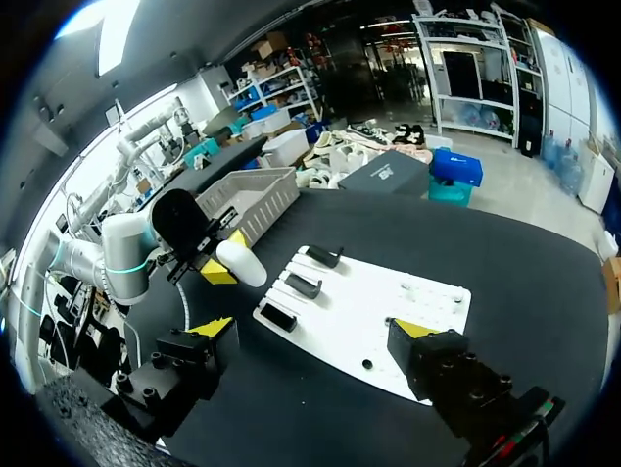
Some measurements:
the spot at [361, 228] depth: 0.38 metres
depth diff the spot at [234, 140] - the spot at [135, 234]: 2.83 metres
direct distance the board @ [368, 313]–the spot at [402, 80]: 4.44 metres
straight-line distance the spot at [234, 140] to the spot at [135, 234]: 3.38 metres
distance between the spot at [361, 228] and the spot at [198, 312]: 0.38 metres
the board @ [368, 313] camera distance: 0.25 metres
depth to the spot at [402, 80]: 2.93 metres
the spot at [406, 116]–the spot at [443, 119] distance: 0.97 metres
